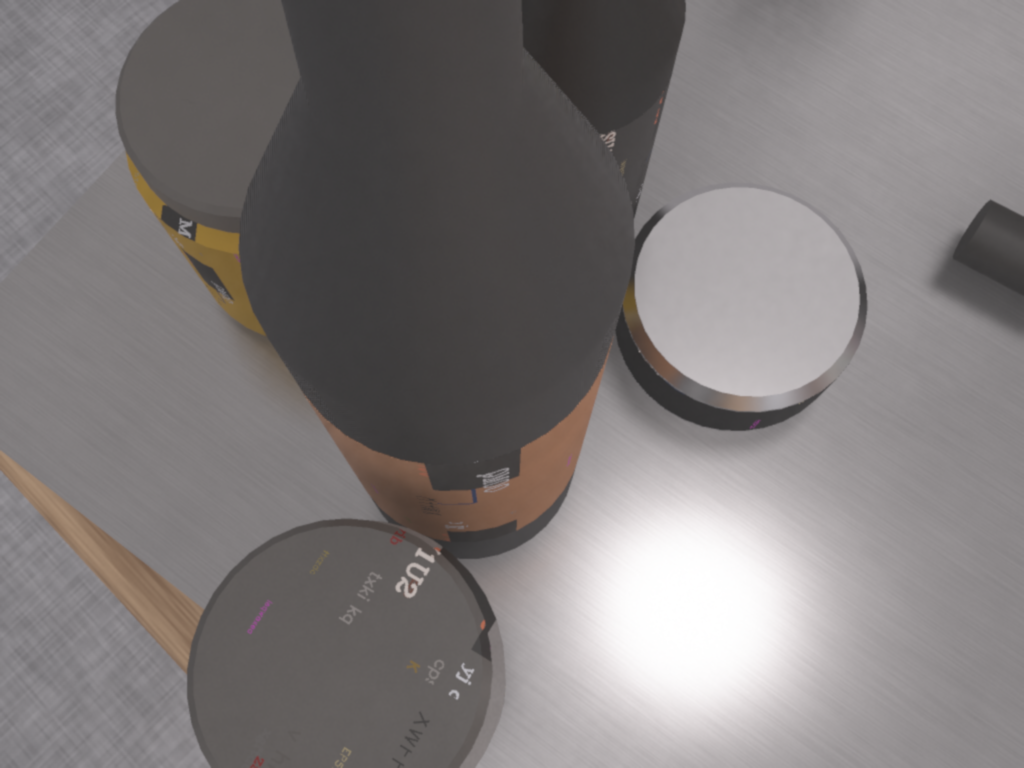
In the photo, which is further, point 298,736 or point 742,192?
point 742,192

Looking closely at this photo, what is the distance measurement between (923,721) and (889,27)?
0.27m

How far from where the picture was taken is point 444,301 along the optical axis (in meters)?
0.17

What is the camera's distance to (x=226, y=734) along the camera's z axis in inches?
8.73

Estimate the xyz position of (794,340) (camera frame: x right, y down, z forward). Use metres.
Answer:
(0.095, -0.015, 0.358)

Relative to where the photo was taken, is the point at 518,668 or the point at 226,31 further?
the point at 518,668

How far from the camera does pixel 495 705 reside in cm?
24.1

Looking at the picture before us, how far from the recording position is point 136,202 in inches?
16.14

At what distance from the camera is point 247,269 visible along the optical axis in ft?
0.64

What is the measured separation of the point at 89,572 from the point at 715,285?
2.740 ft

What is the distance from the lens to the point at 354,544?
233 mm

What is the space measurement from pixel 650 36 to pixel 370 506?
0.616ft

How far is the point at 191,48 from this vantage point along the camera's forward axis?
31.0cm

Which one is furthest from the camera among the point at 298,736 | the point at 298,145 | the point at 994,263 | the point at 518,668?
the point at 994,263

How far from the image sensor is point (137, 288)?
1.311 ft

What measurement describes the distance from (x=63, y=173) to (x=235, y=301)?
0.89 meters

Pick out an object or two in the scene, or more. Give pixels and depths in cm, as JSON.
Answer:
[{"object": "can", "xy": [740, 306], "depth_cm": 36.1}]

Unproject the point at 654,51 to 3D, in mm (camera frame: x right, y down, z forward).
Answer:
(38, -88, 279)
